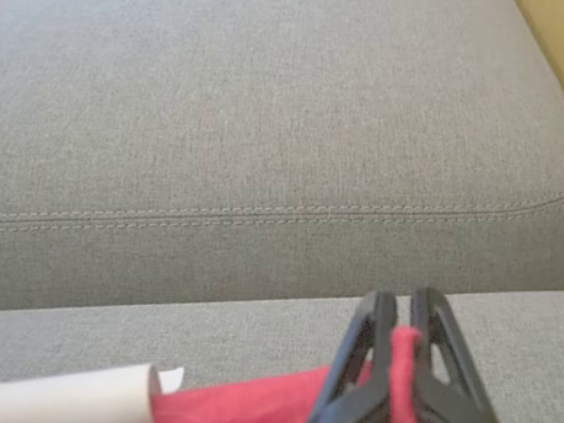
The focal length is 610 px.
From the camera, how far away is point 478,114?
0.426 metres

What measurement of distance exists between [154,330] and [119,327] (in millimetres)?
16

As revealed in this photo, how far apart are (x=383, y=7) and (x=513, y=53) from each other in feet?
0.404

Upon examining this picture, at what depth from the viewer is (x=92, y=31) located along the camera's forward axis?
1.763ft

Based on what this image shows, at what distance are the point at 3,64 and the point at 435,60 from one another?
0.331 meters

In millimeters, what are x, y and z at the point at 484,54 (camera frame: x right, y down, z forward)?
(168, -131, 492)

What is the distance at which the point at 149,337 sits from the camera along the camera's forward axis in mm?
273

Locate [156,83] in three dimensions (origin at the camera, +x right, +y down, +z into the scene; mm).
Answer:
(-87, -91, 465)

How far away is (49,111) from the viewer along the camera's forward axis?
45.5cm

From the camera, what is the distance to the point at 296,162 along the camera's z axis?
1.315 feet

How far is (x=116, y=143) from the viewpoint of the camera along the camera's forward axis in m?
0.426

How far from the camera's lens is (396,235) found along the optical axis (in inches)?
14.96

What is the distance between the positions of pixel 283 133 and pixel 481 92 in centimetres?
15.5

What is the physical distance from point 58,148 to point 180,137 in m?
0.077

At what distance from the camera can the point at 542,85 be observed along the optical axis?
1.536 ft

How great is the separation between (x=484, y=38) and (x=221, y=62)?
0.737ft

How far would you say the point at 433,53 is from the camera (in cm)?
48.8

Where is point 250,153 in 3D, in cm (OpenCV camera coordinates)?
(-1.9, -3.7, 40.9)
